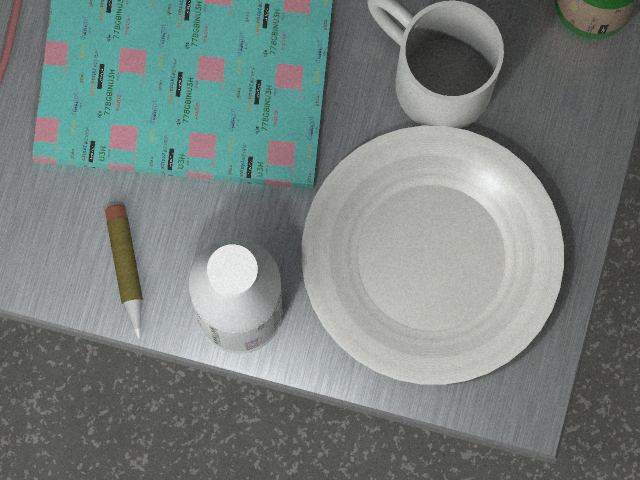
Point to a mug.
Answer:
(443, 60)

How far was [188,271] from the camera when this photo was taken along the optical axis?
5.282 ft

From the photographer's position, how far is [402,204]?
1615mm

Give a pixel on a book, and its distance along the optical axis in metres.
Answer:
(186, 88), 1.612 metres

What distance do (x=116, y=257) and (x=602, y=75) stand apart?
34.9cm

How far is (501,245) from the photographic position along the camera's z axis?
1610 mm

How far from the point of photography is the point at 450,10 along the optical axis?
5.125 ft

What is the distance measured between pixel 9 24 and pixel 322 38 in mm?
212

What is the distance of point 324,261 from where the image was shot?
1598mm

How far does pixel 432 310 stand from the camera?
1.60m

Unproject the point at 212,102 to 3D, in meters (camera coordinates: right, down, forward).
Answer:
(-0.071, -0.091, 1.610)

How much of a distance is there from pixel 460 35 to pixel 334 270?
0.18 metres

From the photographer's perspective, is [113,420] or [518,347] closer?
[518,347]

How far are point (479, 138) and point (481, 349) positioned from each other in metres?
0.14

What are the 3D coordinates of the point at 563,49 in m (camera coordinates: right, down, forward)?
(0.165, -0.129, 1.638)

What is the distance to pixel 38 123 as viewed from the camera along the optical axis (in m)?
1.61

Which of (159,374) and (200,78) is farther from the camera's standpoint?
(159,374)

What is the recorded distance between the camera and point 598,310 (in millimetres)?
2352
